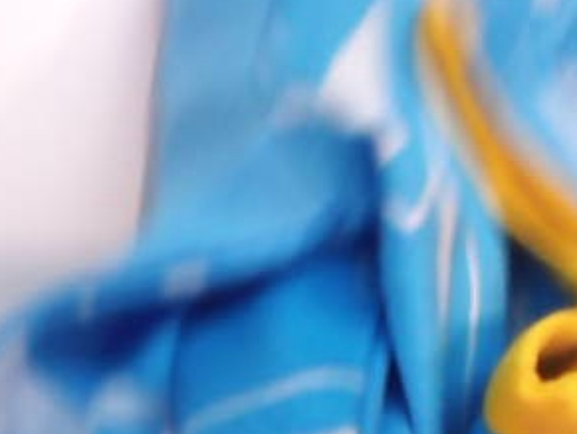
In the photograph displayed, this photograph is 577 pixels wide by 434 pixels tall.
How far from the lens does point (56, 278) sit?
20.8cm

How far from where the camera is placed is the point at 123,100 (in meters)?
0.222

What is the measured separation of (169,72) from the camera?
223 mm

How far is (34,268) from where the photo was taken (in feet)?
0.678
